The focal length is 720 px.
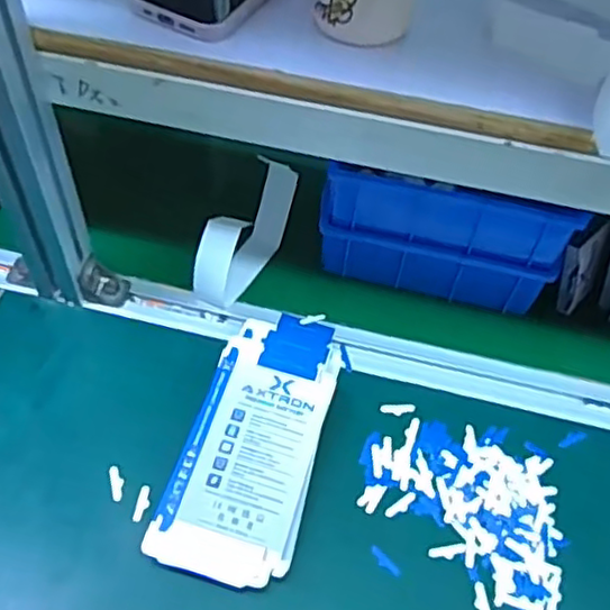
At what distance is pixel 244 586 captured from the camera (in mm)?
470

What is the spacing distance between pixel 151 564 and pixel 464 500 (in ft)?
0.74

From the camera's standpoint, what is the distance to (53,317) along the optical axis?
598mm

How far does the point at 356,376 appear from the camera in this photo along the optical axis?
0.58 m

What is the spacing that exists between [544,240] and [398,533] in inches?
9.65

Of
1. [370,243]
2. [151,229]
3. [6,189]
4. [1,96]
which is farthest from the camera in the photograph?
[151,229]

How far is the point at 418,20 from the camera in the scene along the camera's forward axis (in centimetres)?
48.2

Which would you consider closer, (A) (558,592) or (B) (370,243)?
(A) (558,592)

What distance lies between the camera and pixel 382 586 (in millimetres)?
485

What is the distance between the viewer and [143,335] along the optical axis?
1.920 feet

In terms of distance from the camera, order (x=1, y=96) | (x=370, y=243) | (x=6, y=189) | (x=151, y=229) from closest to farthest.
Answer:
1. (x=1, y=96)
2. (x=6, y=189)
3. (x=370, y=243)
4. (x=151, y=229)

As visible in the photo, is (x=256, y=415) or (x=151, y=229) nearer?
(x=256, y=415)

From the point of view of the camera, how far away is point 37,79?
0.46 meters

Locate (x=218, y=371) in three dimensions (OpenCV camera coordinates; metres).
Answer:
(-0.067, 0.053, 0.551)

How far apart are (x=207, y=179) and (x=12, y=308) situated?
38.3 centimetres

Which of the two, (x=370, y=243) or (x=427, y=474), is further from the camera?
(x=370, y=243)

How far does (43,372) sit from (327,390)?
0.754ft

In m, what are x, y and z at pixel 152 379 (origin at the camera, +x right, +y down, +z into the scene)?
(-0.122, 0.060, 0.562)

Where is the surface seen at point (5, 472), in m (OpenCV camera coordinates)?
(-0.222, 0.125, 0.518)

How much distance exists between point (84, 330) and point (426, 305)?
306 mm

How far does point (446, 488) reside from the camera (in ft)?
1.72

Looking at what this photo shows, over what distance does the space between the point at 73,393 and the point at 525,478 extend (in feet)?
1.16

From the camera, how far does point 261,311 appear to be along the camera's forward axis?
61.6 cm
